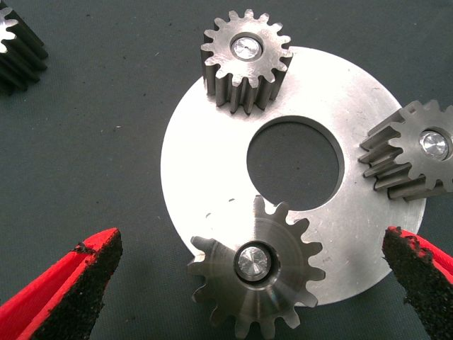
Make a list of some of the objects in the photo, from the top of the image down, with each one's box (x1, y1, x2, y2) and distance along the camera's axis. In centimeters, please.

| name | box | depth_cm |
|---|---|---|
| metal gear | [0, 0, 47, 94] | 13.9 |
| metal gear | [201, 9, 292, 114] | 12.1 |
| metal gear | [360, 101, 453, 200] | 11.4 |
| metal gear | [188, 196, 325, 339] | 10.0 |

